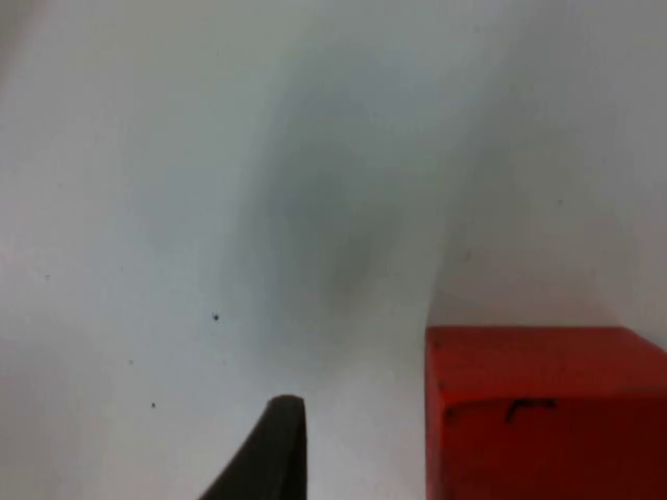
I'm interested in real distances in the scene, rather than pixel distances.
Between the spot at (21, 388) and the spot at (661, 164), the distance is 0.177 m.
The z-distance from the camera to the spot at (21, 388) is 0.176 m.
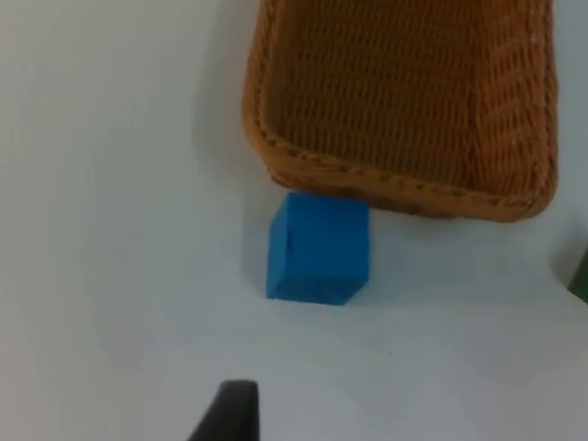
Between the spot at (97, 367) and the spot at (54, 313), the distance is 0.039 m.
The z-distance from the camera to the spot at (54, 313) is 0.390 m.
